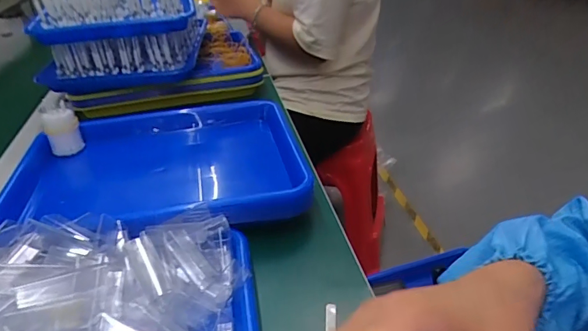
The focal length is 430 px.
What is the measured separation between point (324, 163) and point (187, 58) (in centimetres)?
51.5

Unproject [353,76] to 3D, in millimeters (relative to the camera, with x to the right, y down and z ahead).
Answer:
(158, -235, 1139)

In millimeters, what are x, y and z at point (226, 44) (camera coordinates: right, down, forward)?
(-162, -289, 1031)

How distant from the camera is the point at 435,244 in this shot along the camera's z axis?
1592mm

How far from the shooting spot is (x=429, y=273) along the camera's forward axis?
75.1cm

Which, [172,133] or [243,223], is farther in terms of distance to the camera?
[172,133]

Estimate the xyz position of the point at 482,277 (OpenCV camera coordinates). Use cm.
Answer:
(10.2, 6.0, 23.4)

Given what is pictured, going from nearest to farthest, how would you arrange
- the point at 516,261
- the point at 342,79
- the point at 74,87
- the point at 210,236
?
the point at 516,261 → the point at 210,236 → the point at 74,87 → the point at 342,79

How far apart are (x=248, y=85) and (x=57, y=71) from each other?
1.065 ft

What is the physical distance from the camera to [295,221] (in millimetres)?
468

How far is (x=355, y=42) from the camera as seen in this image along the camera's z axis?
1.073 meters

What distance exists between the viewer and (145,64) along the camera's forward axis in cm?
75.2

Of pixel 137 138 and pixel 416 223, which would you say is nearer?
pixel 137 138

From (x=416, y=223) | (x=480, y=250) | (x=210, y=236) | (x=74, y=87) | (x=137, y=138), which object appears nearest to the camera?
(x=480, y=250)

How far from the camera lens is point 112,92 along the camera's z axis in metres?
0.728

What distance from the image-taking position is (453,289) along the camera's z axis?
0.707ft

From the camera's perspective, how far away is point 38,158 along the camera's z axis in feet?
1.862

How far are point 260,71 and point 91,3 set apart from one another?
0.306 metres

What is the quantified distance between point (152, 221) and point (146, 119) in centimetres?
24.3

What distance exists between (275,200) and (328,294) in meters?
0.139

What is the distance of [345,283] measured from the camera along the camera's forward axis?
505mm

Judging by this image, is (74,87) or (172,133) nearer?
(172,133)

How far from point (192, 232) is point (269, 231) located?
0.281ft
